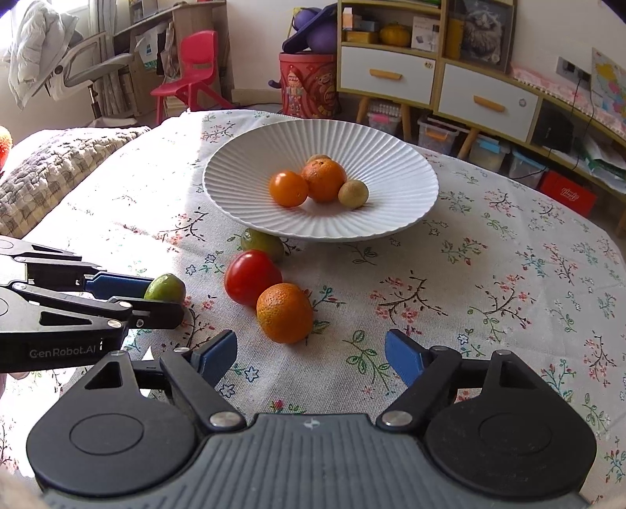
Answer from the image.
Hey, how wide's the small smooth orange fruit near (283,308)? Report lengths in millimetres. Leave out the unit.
32

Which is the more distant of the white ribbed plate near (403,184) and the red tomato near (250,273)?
white ribbed plate

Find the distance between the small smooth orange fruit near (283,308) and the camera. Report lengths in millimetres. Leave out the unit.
160

